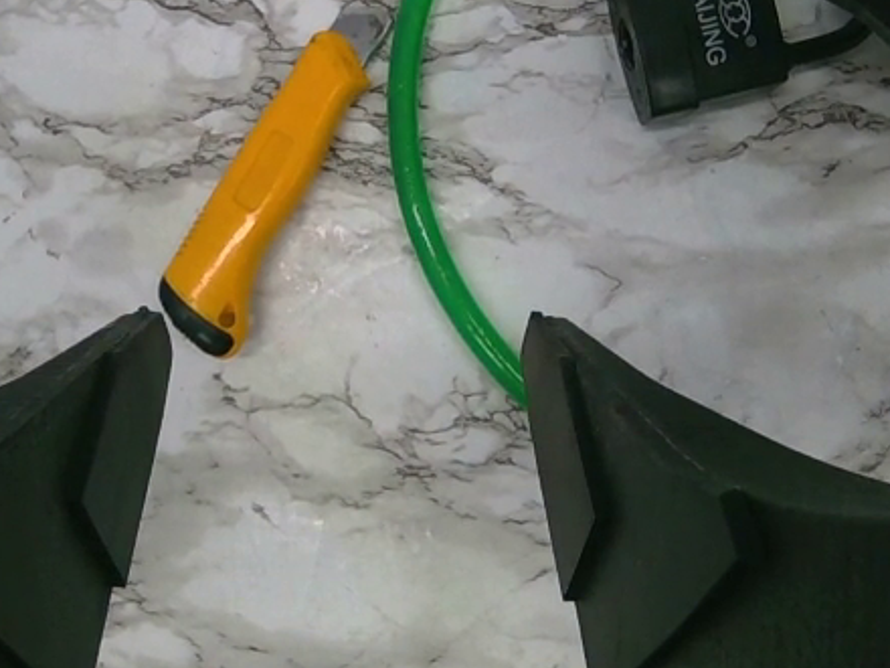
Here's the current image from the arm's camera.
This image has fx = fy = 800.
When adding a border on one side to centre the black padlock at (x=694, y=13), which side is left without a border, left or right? left
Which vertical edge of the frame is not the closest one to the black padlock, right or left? left
